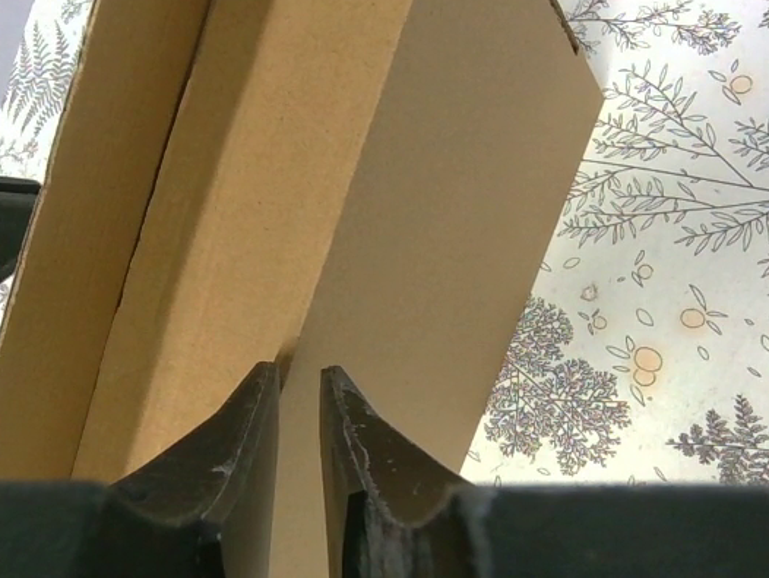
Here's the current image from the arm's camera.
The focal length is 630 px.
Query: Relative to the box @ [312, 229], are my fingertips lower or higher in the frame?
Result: lower
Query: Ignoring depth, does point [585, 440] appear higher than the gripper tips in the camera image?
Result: no
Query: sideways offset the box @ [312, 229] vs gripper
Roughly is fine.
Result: 3mm right
